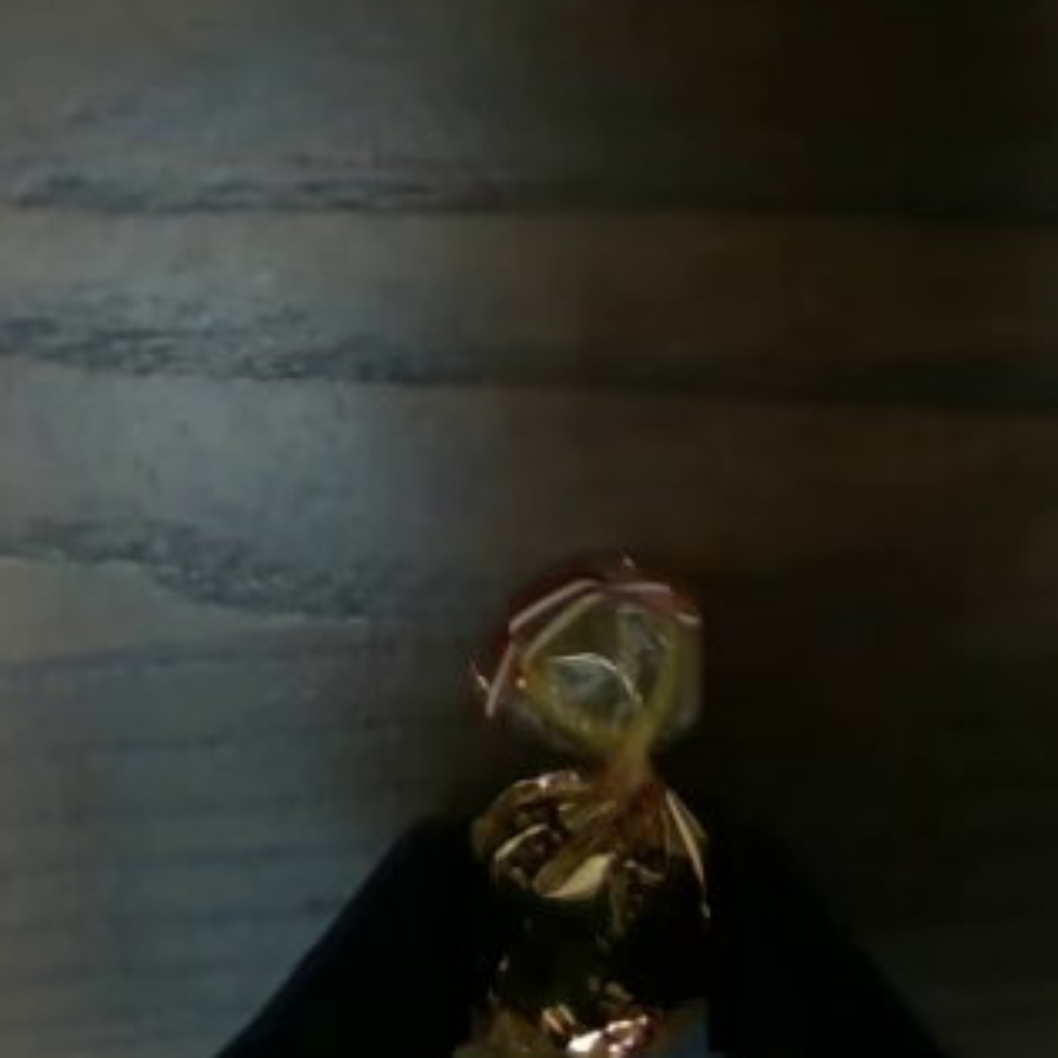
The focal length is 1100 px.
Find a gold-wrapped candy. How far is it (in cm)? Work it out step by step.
Position in the image: (590, 838)
Edges: (482, 815), (696, 826)
Apparent span = sqrt((696 - 482)^2 + (826 - 815)^2) = 214 px
Physical span ≈ 1.8 cm
Distance from the camera = focal length * physical span / apparent span = 1100 * 1.8 / 214 = 9.3 cm
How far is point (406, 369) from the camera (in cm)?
8.9
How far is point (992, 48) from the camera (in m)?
0.084
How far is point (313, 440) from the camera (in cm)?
9.0
